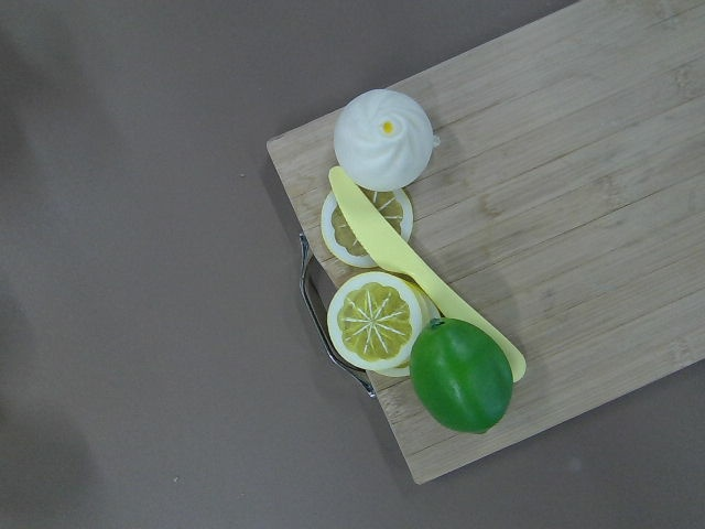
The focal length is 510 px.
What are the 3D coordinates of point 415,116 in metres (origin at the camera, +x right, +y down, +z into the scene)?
(0.036, -0.087, 0.295)

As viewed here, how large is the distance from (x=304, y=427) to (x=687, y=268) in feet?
0.88

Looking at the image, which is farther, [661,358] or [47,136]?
[47,136]

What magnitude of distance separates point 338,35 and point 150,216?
17.5 centimetres

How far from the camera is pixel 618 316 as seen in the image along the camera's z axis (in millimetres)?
325

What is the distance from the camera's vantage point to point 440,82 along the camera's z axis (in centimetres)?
32.9

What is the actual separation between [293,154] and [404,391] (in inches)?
6.60

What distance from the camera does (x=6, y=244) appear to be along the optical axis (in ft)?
1.14

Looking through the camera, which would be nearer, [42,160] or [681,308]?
[681,308]

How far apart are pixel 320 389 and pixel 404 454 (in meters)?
0.07

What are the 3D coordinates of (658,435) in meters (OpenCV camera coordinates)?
(0.201, 0.111, 0.336)

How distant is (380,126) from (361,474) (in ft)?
0.73

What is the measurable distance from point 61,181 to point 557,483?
38.8cm

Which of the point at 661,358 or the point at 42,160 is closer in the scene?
the point at 661,358

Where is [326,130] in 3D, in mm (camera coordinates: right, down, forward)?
(-17, -88, 329)

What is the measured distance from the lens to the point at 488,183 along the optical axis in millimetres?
328

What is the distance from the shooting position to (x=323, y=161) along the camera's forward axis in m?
0.33

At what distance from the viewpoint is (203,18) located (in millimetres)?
345

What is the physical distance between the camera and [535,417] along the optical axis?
0.33 m

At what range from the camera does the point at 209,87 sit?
1.129ft

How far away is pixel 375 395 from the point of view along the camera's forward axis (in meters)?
0.33
